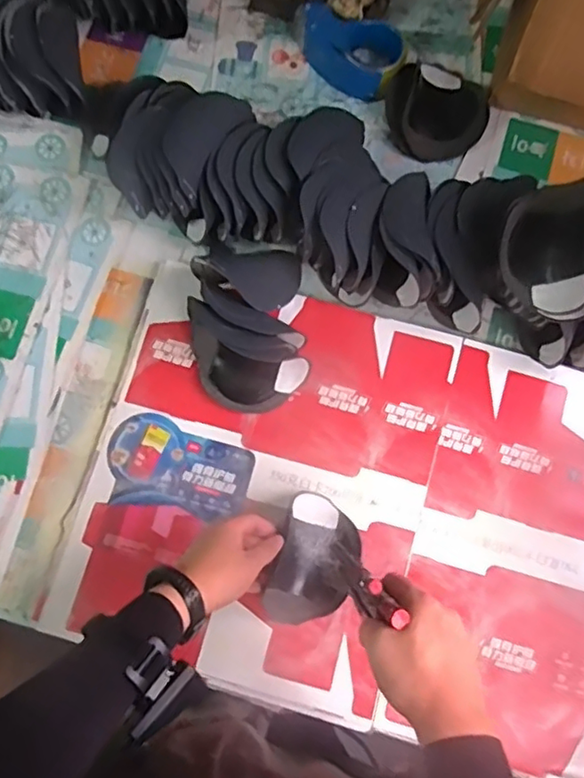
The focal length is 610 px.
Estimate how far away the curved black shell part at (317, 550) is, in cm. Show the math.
Edge pixels: (306, 491), (306, 622)
Real size ~ 14.8 cm
Size in the image = 622 - 491 = 131 px
Distance from the camera = focal length * real size / size in the image = 610 * 14.8 / 131 = 68.9 cm
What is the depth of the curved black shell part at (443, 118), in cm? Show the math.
Edge pixels: (385, 111), (489, 111)
Real size ~ 14.3 cm
Size in the image = 489 - 385 = 104 px
Distance from the camera = focal length * real size / size in the image = 610 * 14.3 / 104 = 83.9 cm
